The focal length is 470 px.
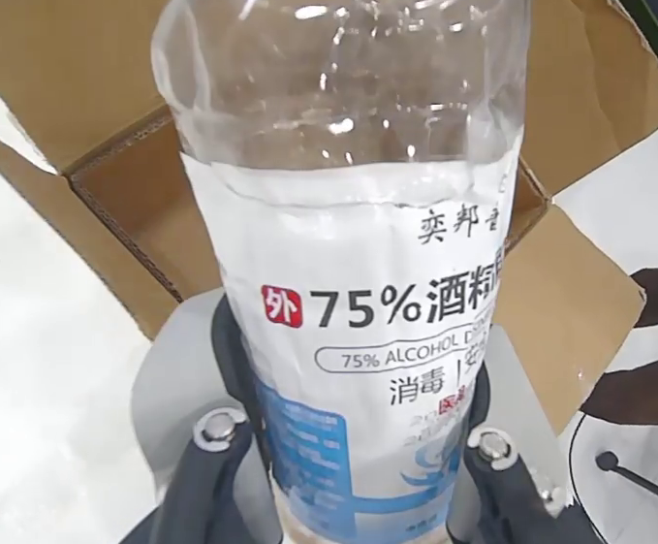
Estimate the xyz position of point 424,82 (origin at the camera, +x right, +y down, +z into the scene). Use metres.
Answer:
(0.013, -0.026, 0.066)

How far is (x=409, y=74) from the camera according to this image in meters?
0.066

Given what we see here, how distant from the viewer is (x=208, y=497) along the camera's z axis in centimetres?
7.4

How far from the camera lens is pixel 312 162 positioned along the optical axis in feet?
0.222

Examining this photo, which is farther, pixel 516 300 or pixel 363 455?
pixel 516 300

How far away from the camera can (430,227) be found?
0.231 ft

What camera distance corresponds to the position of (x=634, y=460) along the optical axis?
1335mm

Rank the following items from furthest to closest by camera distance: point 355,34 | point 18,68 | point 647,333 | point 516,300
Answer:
point 647,333
point 516,300
point 18,68
point 355,34

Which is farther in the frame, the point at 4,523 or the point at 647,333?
the point at 647,333

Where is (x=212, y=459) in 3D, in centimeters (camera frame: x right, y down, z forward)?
(-2.1, 3.3, 8.0)

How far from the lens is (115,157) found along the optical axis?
0.322 meters

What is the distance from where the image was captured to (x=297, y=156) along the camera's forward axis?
0.222 feet

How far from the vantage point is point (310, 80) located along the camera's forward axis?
66 millimetres

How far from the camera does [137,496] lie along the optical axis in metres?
0.399

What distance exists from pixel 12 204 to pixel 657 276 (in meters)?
1.132

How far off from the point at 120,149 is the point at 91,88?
1.48 inches

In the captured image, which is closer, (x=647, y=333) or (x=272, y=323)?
(x=272, y=323)

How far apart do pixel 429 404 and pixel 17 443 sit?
0.425 meters

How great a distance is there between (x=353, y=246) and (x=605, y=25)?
0.381 metres

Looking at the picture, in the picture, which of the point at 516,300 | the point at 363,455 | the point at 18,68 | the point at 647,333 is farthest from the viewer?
the point at 647,333

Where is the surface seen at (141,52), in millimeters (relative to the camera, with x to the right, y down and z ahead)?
(-115, -134, 308)
